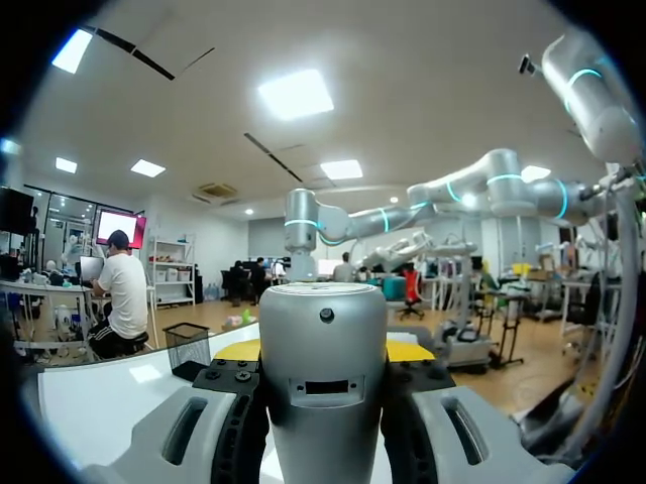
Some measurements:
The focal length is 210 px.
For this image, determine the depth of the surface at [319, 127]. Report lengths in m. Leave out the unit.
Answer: 2.28
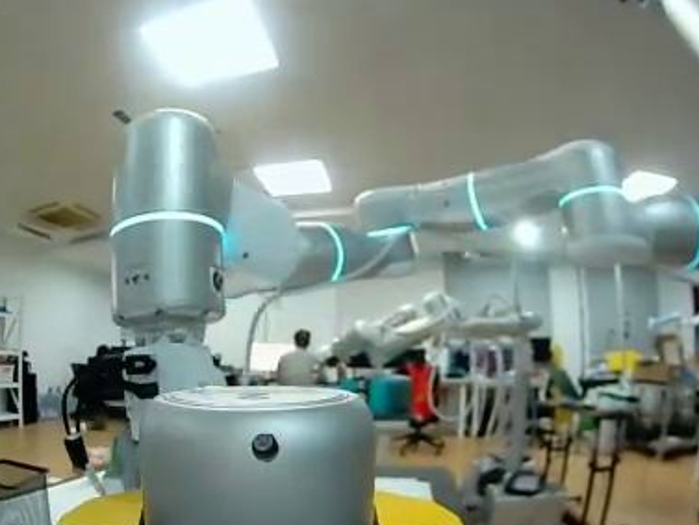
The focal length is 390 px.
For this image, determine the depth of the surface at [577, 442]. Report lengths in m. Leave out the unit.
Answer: 3.19
